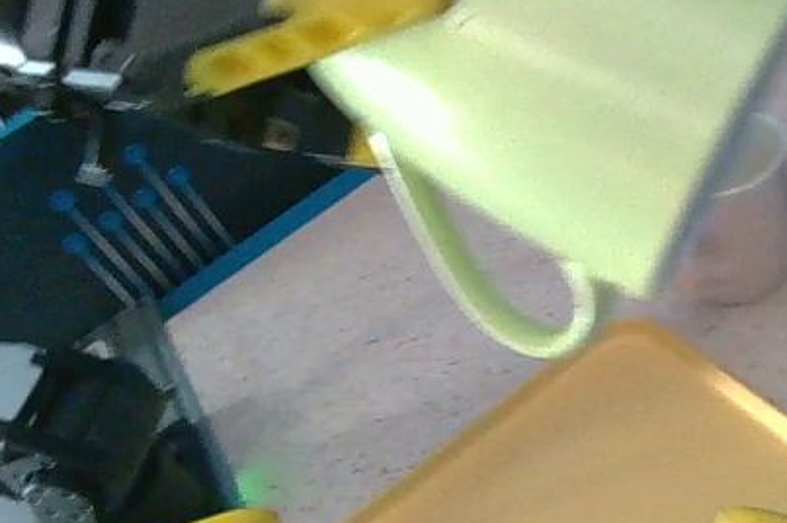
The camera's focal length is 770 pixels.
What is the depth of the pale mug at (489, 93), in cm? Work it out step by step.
Real size ~ 8.1 cm
Opposite edges: (357, 45), (717, 175)
Size in pixels = sqrt((717 - 357)**2 + (175 - 45)**2) = 383 px
Depth = focal length * real size / size in pixels = 770 * 8.1 / 383 = 16.3 cm
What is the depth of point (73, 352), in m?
0.44
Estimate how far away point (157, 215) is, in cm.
72.2
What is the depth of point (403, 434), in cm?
50.0
